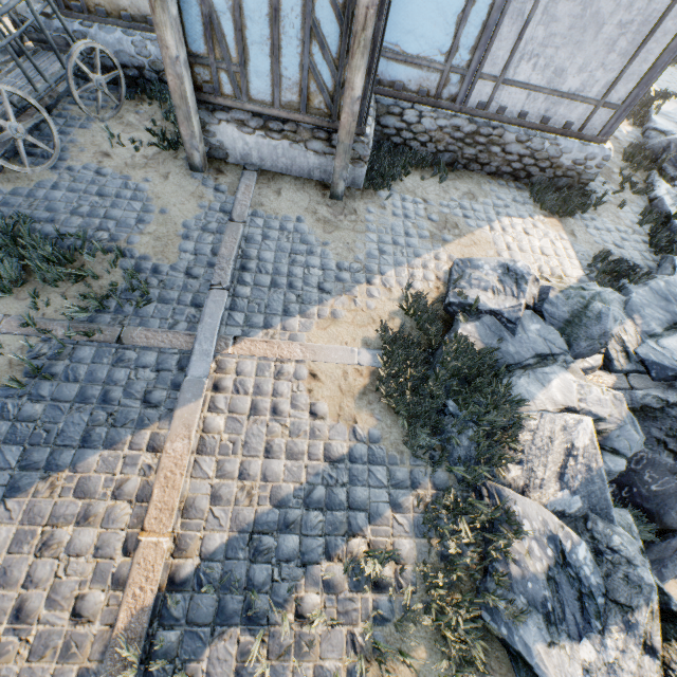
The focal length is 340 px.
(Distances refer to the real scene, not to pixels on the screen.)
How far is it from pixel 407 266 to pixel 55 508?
5.56 meters

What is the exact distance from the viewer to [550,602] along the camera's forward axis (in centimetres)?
347

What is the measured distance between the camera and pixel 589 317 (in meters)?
5.21

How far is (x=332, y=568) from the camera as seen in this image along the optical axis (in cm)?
349

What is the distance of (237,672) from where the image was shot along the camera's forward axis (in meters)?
3.01

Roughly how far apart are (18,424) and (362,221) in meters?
5.62

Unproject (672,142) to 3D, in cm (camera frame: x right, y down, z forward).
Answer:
(857, -504, 870)

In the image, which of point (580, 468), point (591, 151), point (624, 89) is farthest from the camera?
point (591, 151)

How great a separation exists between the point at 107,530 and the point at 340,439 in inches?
100

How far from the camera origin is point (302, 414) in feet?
14.0

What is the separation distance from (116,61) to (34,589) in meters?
8.28

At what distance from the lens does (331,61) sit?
5.01m

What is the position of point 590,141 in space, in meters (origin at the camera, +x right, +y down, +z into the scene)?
(5.16, -4.04, 6.93)

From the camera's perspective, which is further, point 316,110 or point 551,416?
point 316,110

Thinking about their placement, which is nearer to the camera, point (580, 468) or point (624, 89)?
point (580, 468)

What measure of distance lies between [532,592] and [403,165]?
7294 millimetres

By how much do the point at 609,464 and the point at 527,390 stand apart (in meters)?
1.30

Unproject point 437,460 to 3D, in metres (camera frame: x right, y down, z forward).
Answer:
(1.18, 1.46, 4.05)

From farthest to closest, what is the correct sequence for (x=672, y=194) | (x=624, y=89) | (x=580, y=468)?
(x=672, y=194)
(x=624, y=89)
(x=580, y=468)

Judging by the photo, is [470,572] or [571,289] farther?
[571,289]

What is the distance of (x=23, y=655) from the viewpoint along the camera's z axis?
2871 mm

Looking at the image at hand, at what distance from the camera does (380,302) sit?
5.34 m

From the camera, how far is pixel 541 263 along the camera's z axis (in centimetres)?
635
